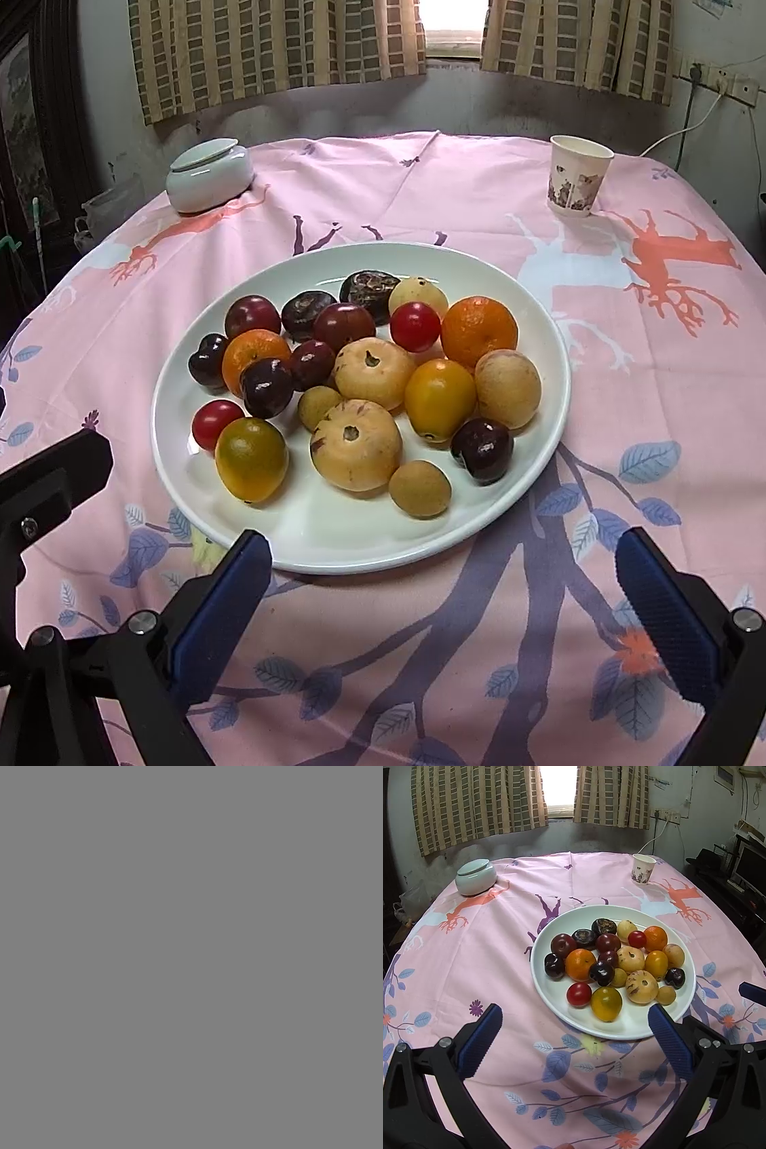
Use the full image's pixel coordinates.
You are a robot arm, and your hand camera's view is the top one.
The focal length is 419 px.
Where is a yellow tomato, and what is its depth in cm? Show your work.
Position in the image: (439, 397)
Endpoints: (413, 429), (464, 367)
Apparent size = sqrt((464 - 413)^2 + (429 - 367)^2) = 80 px
Actual size: about 4.1 cm
Distance from the camera = focal length * actual size / apparent size = 419 * 4.1 / 80 = 21.5 cm
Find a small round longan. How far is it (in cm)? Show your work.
Position in the image: (419, 489)
Endpoints: (397, 471), (445, 510)
Apparent size = sqrt((445 - 397)^2 + (510 - 471)^2) = 62 px
Actual size: about 2.9 cm
Distance from the camera = focal length * actual size / apparent size = 419 * 2.9 / 62 = 19.6 cm
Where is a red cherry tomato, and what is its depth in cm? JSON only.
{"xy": [218, 423], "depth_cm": 20.2}
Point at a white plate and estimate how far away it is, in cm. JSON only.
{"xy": [316, 535], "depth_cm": 19.2}
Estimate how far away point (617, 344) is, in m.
0.28
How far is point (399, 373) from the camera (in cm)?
22.5
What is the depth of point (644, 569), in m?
0.09
